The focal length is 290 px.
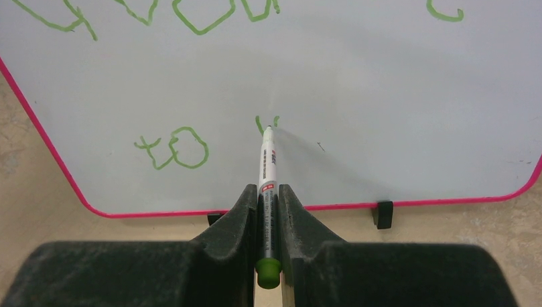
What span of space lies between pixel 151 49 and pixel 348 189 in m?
0.194

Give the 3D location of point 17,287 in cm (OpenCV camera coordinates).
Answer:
(-2.8, 1.5, 3.2)

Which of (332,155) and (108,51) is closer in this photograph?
(108,51)

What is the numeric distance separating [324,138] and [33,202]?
0.353 metres

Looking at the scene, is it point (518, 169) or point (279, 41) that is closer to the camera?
point (279, 41)

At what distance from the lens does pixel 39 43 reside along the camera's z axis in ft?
0.680

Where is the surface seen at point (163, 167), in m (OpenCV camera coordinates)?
(-0.095, 0.013, 0.259)

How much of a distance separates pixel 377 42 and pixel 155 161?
0.200 metres

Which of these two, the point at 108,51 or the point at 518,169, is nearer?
the point at 108,51

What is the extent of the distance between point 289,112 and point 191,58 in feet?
0.265

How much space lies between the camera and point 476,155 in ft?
0.774

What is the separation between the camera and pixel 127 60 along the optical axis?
21.0cm

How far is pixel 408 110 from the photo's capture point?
8.64 inches

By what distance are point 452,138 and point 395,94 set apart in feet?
0.208

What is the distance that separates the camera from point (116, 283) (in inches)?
1.21

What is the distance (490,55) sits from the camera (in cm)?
19.5

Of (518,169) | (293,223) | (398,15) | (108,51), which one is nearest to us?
(293,223)

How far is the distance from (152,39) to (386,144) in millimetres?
192

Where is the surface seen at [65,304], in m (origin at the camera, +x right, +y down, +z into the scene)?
(-0.021, 0.016, 0.029)

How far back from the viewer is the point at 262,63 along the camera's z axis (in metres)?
0.206

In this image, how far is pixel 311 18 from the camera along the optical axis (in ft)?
0.616

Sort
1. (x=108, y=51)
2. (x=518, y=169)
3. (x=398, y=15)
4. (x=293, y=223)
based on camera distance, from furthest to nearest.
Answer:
(x=518, y=169)
(x=108, y=51)
(x=398, y=15)
(x=293, y=223)

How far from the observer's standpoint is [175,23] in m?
0.194
